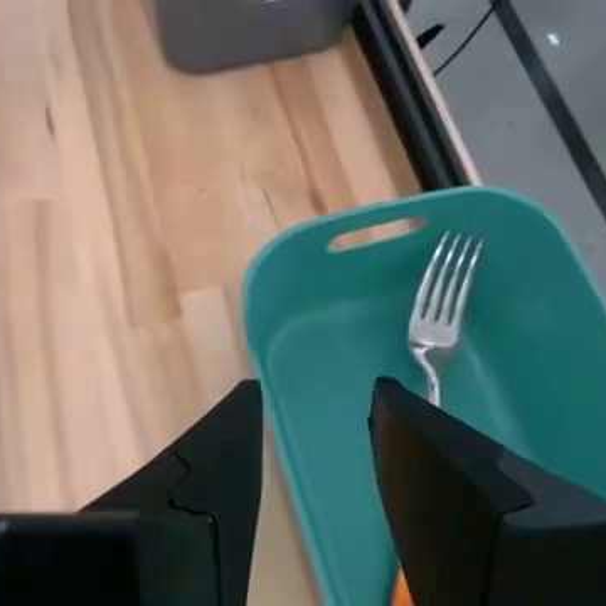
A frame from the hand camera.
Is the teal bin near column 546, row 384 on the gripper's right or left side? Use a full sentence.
The side of the gripper that the teal bin near column 546, row 384 is on is the right.

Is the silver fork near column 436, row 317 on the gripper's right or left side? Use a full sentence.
The side of the gripper that the silver fork near column 436, row 317 is on is the right.

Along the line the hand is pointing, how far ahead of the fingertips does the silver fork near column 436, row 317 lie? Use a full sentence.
Along the tool axis, the silver fork near column 436, row 317 sits beyond the tool tip by 15.4 cm.

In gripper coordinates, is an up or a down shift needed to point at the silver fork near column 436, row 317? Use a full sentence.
In the end effector's frame, pointing straight at the silver fork near column 436, row 317 requires the gripper to move down.

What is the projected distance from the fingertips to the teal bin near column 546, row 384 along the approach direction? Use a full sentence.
Looking down the gripper's axis, the fingertips are behind the teal bin near column 546, row 384 by 13.1 cm.

